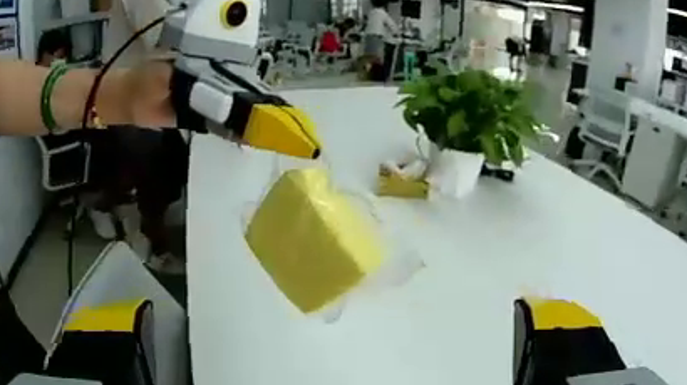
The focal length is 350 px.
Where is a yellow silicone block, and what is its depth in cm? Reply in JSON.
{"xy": [317, 243], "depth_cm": 22.1}
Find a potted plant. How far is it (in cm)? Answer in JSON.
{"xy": [476, 118], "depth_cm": 78.4}
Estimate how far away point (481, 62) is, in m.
5.599
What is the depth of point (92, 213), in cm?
175.1
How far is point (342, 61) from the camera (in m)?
6.519
